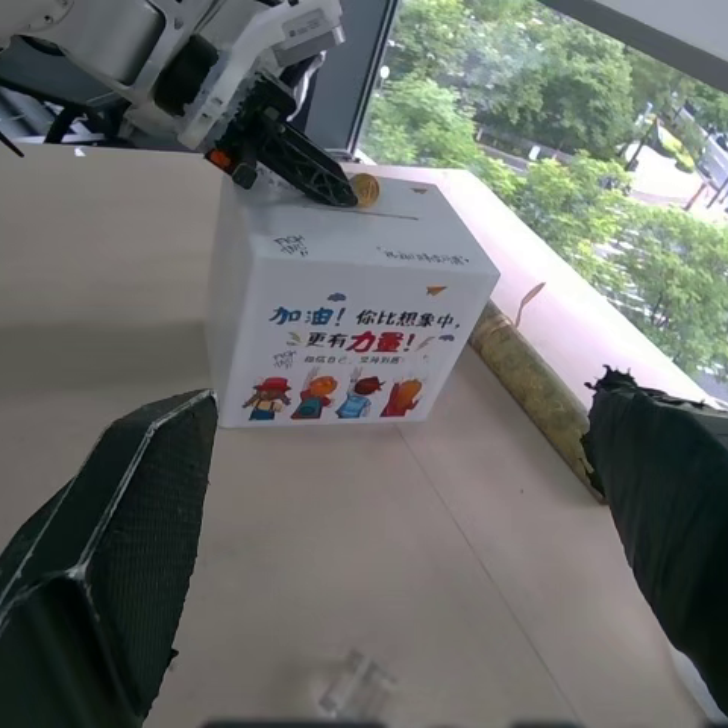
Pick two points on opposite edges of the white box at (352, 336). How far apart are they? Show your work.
Physical size ≈ 17.1 cm
Edge pixels: (352, 210), (352, 420)
Size in pixels = 420 − 210 = 210 px
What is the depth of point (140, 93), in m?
0.359
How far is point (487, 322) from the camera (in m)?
0.605
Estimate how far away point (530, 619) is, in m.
0.395
